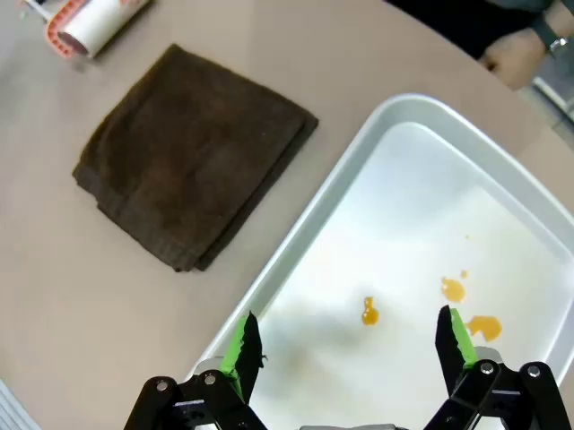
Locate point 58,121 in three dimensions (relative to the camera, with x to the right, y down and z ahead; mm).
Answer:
(-235, -109, 277)

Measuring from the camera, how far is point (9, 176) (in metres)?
0.270

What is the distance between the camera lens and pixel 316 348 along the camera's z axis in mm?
235

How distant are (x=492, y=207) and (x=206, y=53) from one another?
30.0 cm

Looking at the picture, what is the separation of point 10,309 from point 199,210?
9.44 inches

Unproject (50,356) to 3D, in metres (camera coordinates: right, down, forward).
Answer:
(-0.220, 0.126, 0.238)

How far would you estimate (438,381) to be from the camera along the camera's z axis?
22.6 cm

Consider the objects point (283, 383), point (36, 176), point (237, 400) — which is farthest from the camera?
point (36, 176)

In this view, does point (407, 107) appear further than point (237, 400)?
Yes

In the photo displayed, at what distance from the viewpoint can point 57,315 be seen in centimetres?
24.4

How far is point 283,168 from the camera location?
0.258 m

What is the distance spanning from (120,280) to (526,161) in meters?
0.389

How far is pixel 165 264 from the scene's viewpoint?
249mm

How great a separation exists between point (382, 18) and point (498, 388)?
1.111 feet

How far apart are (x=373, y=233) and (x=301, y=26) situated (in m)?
0.211

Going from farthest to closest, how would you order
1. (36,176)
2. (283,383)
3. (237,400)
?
(36,176) → (283,383) → (237,400)

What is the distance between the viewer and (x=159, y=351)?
0.779 feet

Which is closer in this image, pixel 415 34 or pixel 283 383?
pixel 283 383

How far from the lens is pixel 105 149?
0.250 metres

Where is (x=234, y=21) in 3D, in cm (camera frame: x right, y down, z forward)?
(-4.8, -20.7, 28.6)

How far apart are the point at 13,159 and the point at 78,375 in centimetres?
24.5

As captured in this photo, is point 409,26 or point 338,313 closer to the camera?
point 338,313

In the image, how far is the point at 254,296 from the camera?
222mm
